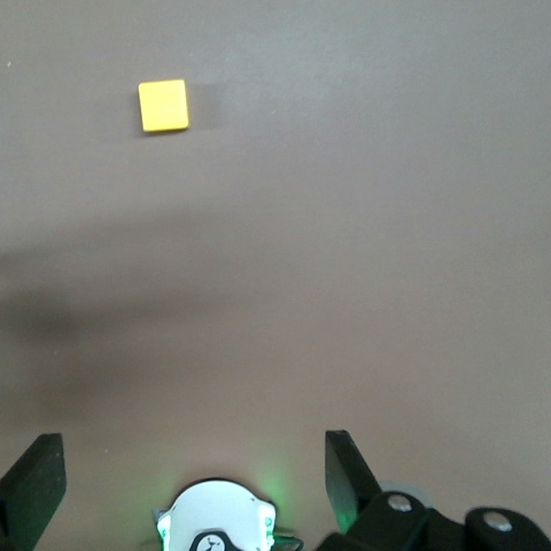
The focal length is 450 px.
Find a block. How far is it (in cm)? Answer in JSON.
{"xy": [163, 107], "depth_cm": 49.5}
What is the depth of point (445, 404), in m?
0.662
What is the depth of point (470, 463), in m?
0.696
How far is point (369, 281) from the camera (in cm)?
59.8
